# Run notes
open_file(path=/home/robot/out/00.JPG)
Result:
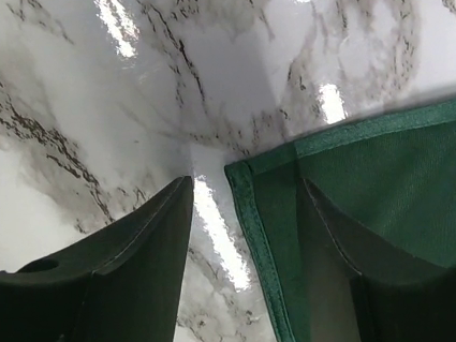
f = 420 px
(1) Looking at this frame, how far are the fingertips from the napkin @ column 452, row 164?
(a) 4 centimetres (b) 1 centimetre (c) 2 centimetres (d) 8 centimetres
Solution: d
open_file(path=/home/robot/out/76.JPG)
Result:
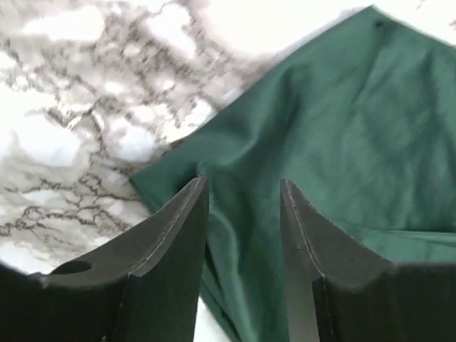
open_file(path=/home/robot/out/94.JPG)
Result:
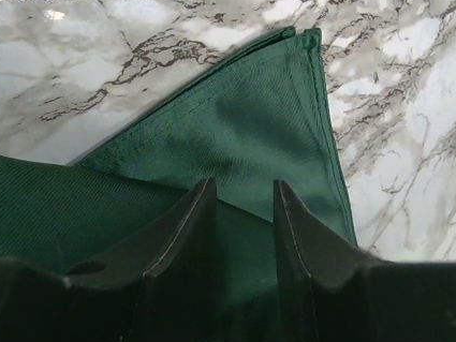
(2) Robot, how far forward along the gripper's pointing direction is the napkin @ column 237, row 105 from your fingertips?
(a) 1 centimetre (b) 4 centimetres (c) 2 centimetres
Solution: b
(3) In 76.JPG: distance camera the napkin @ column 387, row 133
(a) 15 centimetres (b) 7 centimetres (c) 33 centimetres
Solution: c
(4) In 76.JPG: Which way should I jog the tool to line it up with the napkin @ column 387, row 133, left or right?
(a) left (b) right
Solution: b
